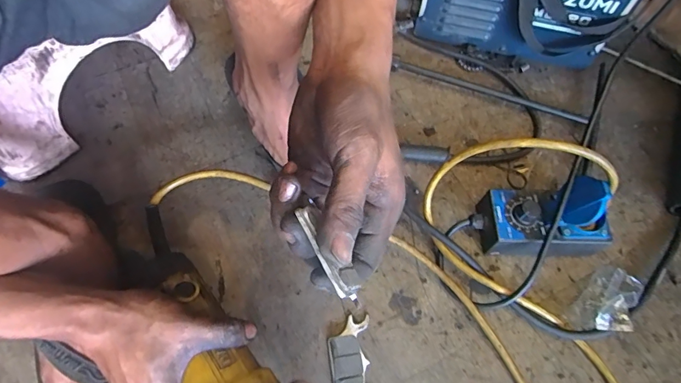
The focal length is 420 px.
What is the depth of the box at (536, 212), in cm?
41.8
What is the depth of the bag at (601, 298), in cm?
41.4
